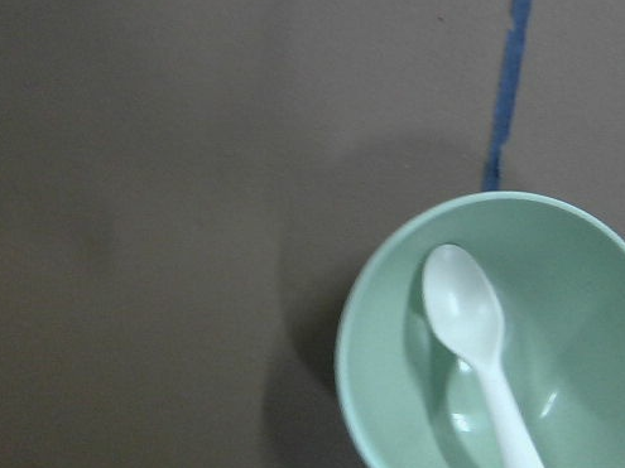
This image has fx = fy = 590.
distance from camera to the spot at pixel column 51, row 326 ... 27.1 centimeters
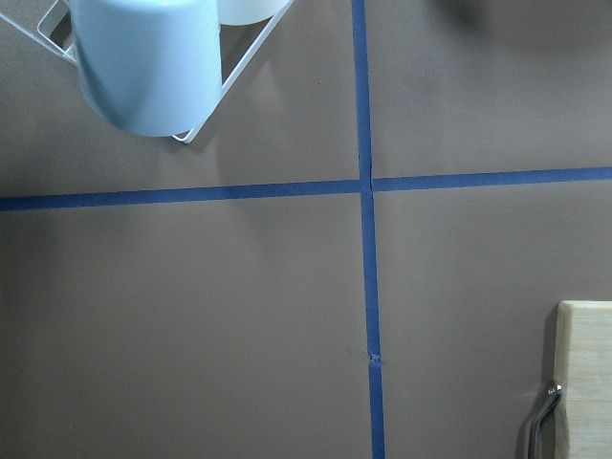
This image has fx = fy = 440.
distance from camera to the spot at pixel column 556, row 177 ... 34.0 centimeters
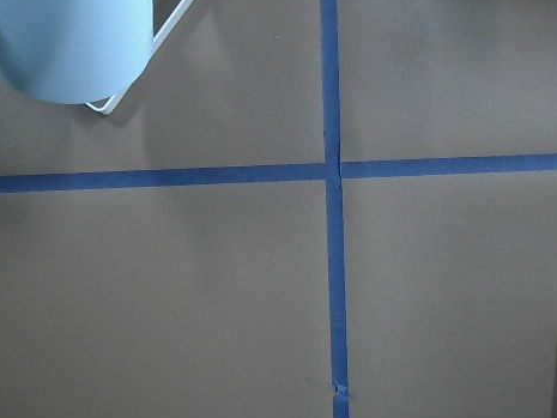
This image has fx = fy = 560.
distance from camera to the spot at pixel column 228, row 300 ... 33.0 centimeters
